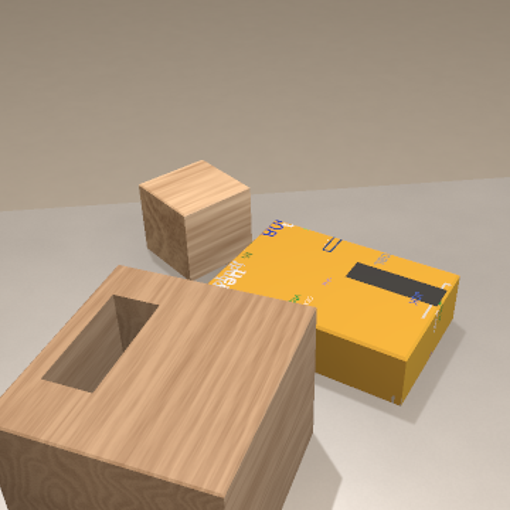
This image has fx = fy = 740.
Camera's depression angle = 35 degrees
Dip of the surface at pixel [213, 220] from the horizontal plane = 90 degrees
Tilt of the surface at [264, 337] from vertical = 90 degrees
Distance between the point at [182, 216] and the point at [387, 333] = 0.088 m
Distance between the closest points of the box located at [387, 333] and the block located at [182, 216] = 0.012 m
